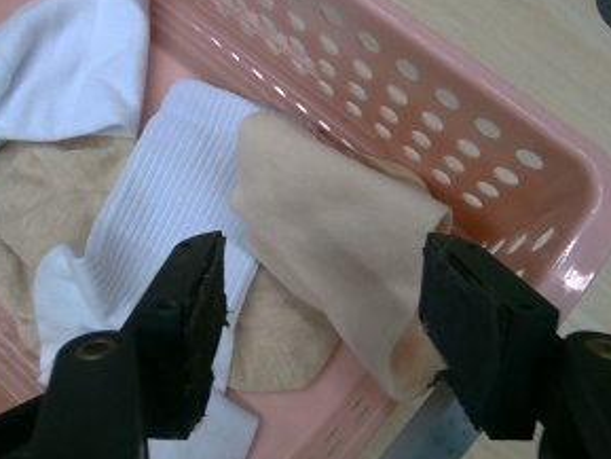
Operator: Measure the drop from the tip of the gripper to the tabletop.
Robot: 9.2 cm
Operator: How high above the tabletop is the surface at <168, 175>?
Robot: 1.9 cm
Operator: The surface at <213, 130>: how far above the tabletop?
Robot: 1.5 cm
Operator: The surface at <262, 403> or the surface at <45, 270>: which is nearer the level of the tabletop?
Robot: The surface at <262, 403>
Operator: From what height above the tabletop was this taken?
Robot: 20.4 cm
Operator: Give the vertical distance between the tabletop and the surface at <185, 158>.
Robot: 1.8 cm
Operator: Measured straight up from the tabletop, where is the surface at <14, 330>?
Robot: 0.0 cm
